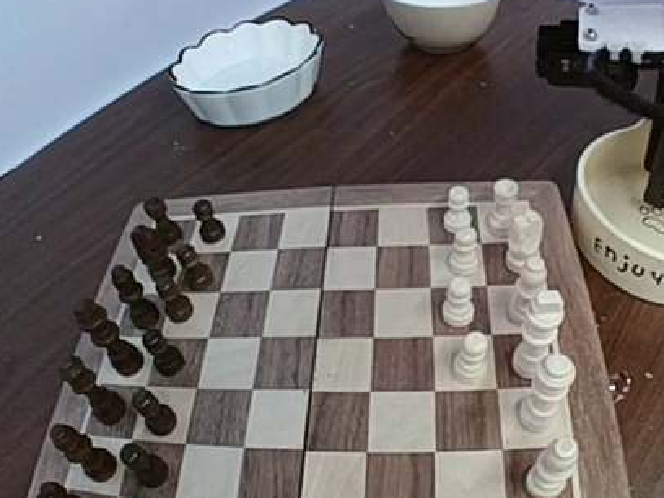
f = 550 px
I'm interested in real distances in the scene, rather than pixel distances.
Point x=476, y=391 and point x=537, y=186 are 6 inches apart.
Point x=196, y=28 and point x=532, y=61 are 15 inches apart.
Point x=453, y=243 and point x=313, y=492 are 6 inches apart.
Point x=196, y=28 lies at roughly 24 inches from the camera.
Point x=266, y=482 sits 9 inches from the camera.
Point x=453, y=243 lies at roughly 11 inches from the camera.
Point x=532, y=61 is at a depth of 19 inches.
